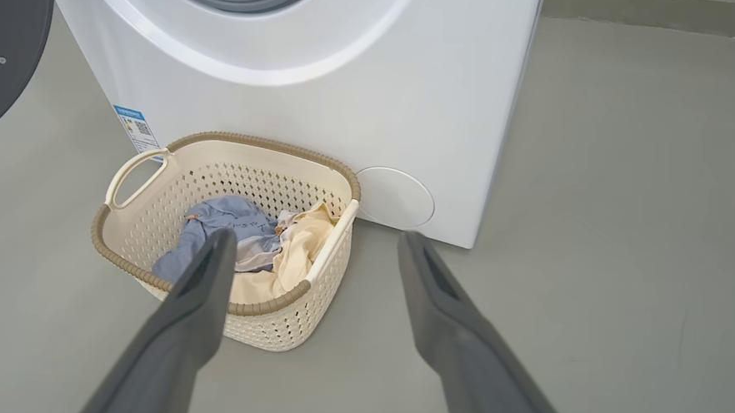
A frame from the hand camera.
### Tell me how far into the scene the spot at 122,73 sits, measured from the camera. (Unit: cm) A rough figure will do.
53 cm

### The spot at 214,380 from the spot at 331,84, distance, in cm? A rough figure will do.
34 cm

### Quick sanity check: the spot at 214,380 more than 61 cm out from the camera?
No

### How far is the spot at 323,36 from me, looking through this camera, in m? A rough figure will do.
0.40 m

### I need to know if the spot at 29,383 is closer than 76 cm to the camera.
Yes

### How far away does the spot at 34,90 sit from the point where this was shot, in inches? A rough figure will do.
35 in

